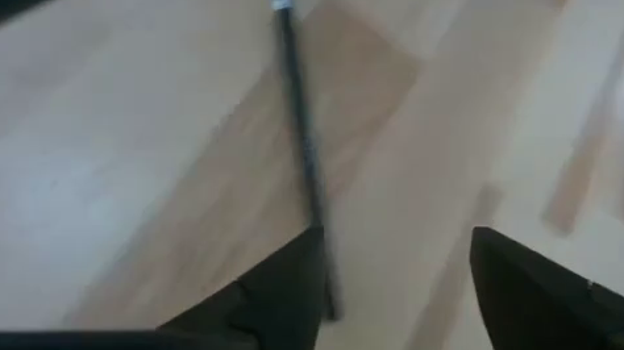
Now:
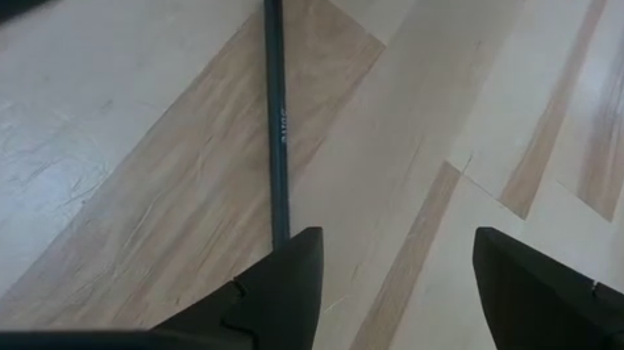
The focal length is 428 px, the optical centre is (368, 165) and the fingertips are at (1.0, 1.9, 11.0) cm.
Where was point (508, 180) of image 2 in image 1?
[551, 198]
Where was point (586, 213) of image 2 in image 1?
out of view
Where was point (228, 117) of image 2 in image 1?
[271, 143]
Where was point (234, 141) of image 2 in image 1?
[277, 165]
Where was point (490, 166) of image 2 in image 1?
[532, 184]
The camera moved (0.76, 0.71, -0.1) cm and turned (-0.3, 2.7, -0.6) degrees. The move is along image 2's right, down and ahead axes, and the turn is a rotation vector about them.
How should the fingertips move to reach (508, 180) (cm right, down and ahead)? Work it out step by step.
Same point in image 1: (551, 198)
Lens distortion: small
With the camera's turn undone = (551, 198) rotated by (0.3, -2.7, 0.6) degrees = (527, 197)
Disparity in x = 527 - 508 = 19 px
Pixels from centre = 527 - 368 = 159 px
Depth = (focal length · move right - pixels from centre · move ahead) / disparity = (428 · 0.76 - 159 · (-0.1)) / 19 = (325.28 - (-15.9)) / 19 = 341.18 / 19 = 18.0 cm
Right of the camera = (x - centre x) · depth / focal length = (508 - 368) · 18.0 / 428 = 5.9 cm
Down from the camera = (y - centre y) · depth / focal length = (180 - 165) · 18.0 / 428 = 0.6 cm
From the fingertips = (right, down, depth) - fingertips = (5.9, 0.6, 18.0) - (1.0, 1.9, 11.0) = (4.9, -1.3, 7.0) cm
If I closed now, would that point be between the fingertips? no
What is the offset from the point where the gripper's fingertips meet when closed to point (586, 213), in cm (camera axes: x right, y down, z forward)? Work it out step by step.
Same point in image 1: out of view, so can't triangulate
Estimated depth ≈ 19.1 cm
Right of the camera = (x - centre x) · depth / focal length = (586 - 368) · 19.1 / 428 = 9.7 cm
Down from the camera = (y - centre y) · depth / focal length = (213 - 165) · 19.1 / 428 = 2.1 cm
From the fingertips = (right, down, depth) - fingertips = (9.7, 2.1, 19.1) - (1.0, 1.9, 11.0) = (8.7, 0.2, 8.1) cm
If I closed now, would that point be between the fingertips? no
